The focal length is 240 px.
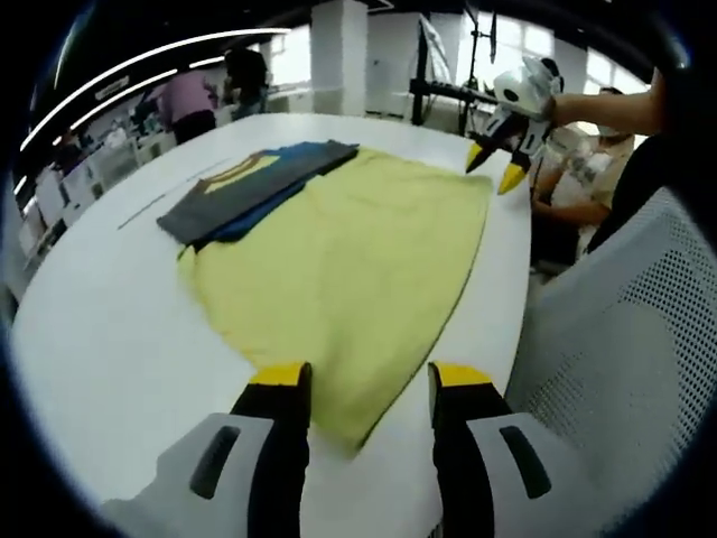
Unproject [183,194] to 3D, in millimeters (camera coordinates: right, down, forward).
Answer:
(-329, -122, 314)

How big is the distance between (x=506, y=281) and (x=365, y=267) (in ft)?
0.420

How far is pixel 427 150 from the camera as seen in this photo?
16.98 inches

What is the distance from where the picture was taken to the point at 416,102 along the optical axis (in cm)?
72.0

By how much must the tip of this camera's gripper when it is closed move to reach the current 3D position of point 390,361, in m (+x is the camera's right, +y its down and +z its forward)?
(0.016, 0.010, 0.013)

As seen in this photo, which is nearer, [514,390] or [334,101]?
[514,390]

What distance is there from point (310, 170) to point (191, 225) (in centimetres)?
18.3

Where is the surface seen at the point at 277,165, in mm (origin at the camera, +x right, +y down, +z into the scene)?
(-152, -163, 352)

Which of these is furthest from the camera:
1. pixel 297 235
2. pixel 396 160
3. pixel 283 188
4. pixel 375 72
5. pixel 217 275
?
pixel 375 72

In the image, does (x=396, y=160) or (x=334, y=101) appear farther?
(x=334, y=101)

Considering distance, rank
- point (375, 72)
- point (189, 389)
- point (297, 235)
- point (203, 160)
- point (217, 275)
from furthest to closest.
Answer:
point (375, 72), point (203, 160), point (297, 235), point (217, 275), point (189, 389)

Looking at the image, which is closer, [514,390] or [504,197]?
[514,390]

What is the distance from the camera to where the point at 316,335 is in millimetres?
148

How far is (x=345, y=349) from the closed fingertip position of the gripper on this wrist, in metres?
0.021

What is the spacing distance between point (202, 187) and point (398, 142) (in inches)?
15.57

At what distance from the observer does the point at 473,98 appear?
1.782 ft

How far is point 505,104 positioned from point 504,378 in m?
0.334

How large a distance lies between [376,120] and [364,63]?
4365 millimetres

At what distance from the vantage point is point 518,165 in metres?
0.250

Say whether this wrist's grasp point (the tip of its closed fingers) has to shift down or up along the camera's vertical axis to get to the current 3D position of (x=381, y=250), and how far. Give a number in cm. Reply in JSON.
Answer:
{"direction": "up", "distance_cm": 6.2}

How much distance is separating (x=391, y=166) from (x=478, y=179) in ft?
0.461

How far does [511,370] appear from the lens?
0.132 m

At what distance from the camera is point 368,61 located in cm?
370.3

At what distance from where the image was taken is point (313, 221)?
0.239m

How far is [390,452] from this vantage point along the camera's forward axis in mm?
99

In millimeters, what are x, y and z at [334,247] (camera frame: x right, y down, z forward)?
(-31, -14, 211)

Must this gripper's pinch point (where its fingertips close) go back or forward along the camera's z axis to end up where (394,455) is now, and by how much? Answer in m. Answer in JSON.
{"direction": "back", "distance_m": 0.027}
